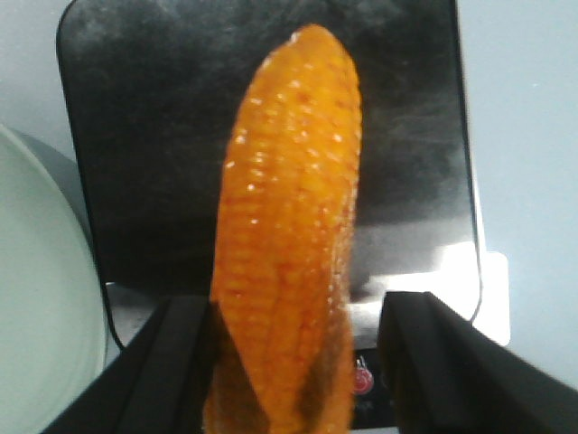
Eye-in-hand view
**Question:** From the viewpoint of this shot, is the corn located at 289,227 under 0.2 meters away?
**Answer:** Yes

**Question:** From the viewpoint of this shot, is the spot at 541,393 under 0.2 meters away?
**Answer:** Yes

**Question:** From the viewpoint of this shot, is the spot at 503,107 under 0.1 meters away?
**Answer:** No

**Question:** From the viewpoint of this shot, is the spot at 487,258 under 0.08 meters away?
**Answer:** No

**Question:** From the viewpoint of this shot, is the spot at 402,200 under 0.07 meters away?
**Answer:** No

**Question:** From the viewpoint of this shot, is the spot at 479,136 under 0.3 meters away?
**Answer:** Yes

